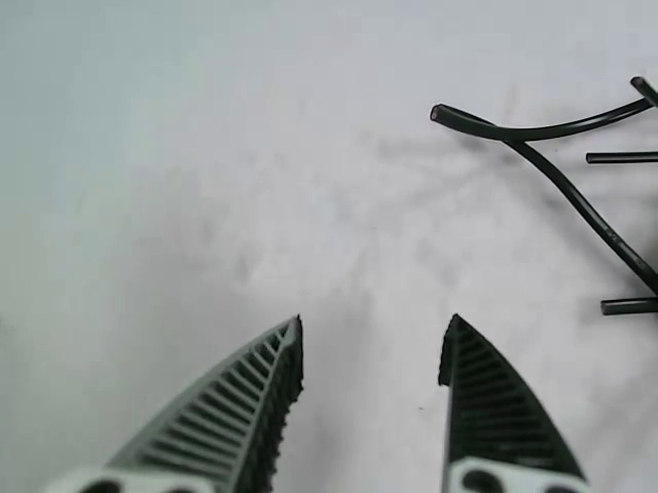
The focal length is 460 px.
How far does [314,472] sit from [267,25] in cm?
20.5

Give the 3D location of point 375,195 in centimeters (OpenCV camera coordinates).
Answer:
(1.8, -2.1, 18.5)

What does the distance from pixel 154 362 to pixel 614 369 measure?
15.9 centimetres

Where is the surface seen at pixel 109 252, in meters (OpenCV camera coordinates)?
(-0.095, 0.002, 0.202)

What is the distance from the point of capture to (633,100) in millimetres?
178

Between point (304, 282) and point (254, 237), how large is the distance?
3.0cm

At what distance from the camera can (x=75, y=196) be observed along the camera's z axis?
0.714 feet

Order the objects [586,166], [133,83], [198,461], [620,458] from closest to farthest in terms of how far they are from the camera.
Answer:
[198,461]
[620,458]
[586,166]
[133,83]

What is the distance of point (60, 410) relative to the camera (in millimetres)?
179

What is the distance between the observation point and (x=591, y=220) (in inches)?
6.29

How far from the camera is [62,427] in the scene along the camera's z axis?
0.176 m

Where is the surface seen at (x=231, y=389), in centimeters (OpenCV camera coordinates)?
(-2.0, 2.9, 9.5)

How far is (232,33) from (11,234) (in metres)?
0.144

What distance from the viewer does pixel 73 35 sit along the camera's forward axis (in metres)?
0.264

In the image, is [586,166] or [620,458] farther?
[586,166]

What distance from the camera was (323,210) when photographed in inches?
7.40

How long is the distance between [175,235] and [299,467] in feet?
0.346

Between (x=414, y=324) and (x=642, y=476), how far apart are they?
0.078m

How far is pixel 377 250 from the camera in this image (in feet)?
0.579

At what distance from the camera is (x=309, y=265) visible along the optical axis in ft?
0.590

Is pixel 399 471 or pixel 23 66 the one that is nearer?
pixel 399 471

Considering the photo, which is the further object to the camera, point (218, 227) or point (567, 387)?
point (218, 227)

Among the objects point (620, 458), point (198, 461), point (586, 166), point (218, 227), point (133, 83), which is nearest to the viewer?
point (198, 461)
